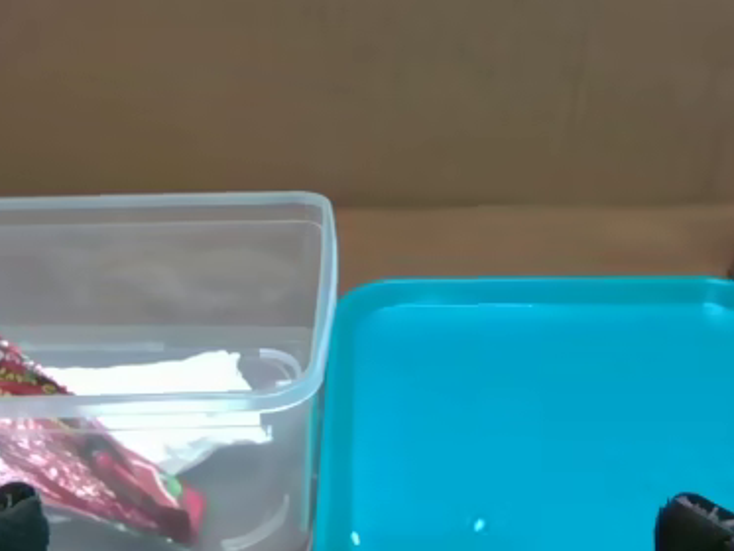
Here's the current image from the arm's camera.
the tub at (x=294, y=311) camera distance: 16.0 inches
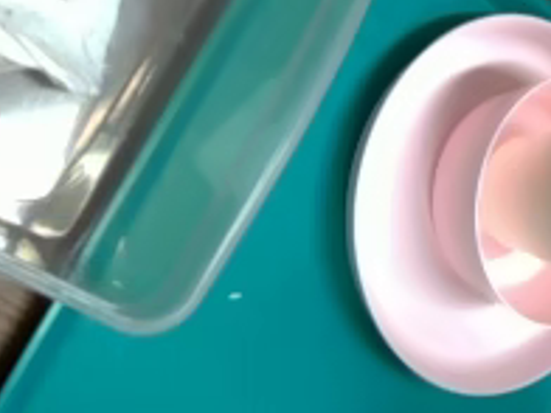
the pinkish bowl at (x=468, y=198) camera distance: 15.7 inches
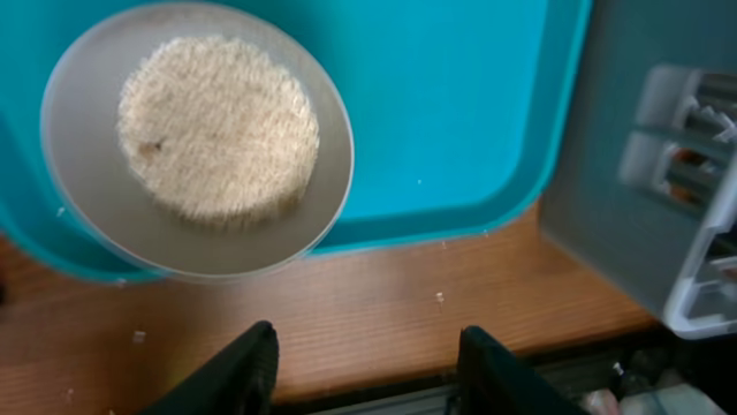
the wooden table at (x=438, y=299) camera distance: 11.0 inches
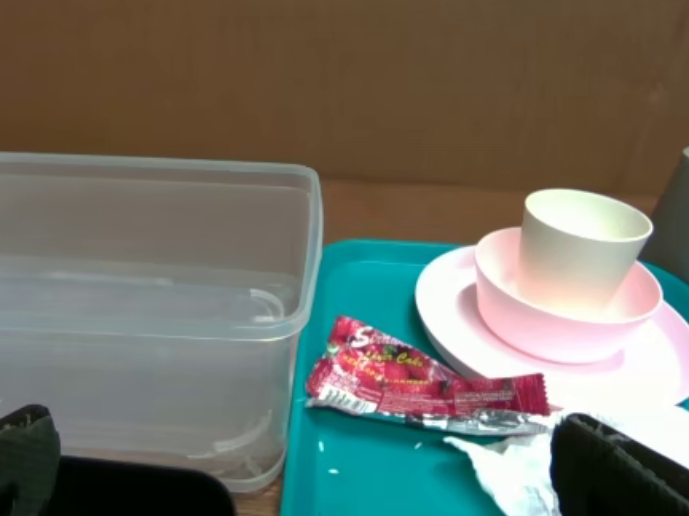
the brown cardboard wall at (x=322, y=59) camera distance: 21.8 inches
